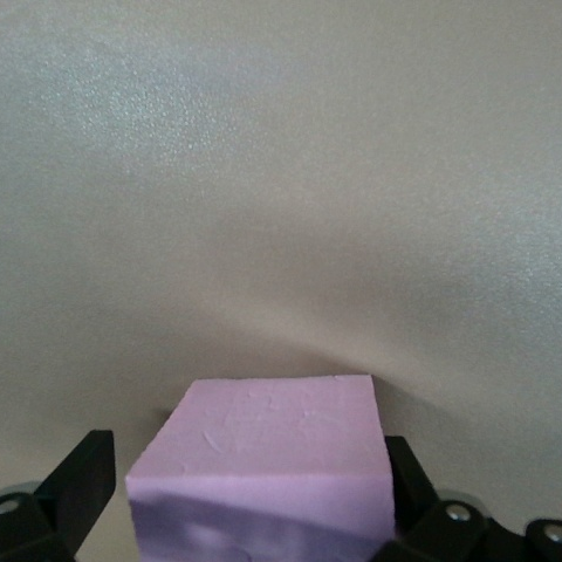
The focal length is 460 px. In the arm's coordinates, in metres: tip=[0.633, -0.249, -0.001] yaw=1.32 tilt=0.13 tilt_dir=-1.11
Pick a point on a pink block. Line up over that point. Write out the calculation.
Pink block: pixel (267, 439)
Spot straight below the gripper: (250, 449)
Offset right in the image ≈ 0.012 m
Offset up in the image ≈ 0.030 m
Image right, in the arm's axes = (cos(yaw), sin(yaw)) = (cos(1.32), sin(1.32)) = (0.248, 0.969)
Image up, in the arm's axes = (-sin(yaw), cos(yaw)) = (-0.969, 0.248)
Move = offset right · image right + offset up · image up = 0.012 · (0.248, 0.969) + 0.030 · (-0.969, 0.248) = (-0.026, 0.019) m
Goal = tip + move = (0.633, -0.249) + (-0.026, 0.019) = (0.607, -0.230) m
Length of the move = √((-0.026)² + 0.019²) = 0.032 m
Lined up to begin with (within 0.02 m)? 0.032 ≥ 0.02, so no
